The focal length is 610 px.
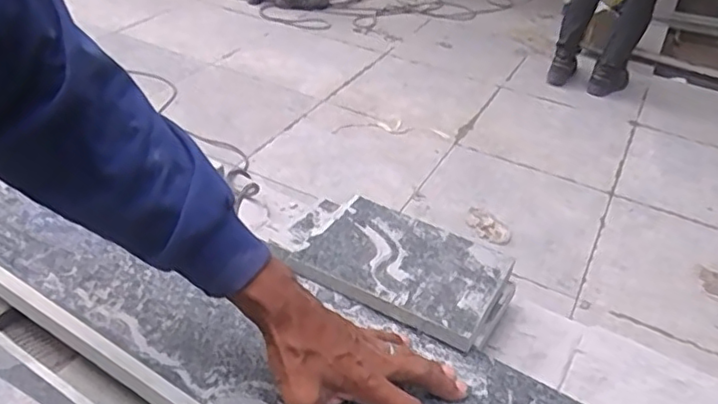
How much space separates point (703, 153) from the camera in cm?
239.7

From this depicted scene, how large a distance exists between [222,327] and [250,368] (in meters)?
0.053

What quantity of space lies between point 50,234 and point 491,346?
47.0 centimetres

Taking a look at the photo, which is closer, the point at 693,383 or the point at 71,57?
the point at 71,57

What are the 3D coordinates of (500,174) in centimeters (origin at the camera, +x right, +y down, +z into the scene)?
(51.7, -10.1, 221.5)

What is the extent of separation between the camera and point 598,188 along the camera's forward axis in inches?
85.29

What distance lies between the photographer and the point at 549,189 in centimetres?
215.5

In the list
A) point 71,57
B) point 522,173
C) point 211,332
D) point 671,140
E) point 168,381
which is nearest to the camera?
point 71,57

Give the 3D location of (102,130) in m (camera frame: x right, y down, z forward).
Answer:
(-0.167, -0.046, 0.393)

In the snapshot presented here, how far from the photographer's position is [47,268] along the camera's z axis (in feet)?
1.916

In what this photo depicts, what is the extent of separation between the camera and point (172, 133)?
0.440 m

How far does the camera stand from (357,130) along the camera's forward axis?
2349 mm

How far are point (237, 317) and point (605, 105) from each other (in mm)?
2500

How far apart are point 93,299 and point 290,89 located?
2.063 m

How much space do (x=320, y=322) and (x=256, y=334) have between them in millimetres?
113

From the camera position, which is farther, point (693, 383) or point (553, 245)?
point (553, 245)

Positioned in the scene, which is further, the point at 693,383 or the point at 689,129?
the point at 689,129

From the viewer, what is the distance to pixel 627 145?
246.0 centimetres

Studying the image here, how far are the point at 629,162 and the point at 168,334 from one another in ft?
7.201

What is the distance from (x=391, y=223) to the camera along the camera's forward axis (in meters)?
0.684

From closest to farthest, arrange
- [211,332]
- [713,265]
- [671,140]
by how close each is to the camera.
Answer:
[211,332] < [713,265] < [671,140]

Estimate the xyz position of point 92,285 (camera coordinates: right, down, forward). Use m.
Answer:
(-0.252, 0.079, 0.573)

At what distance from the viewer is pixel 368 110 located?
2501 mm
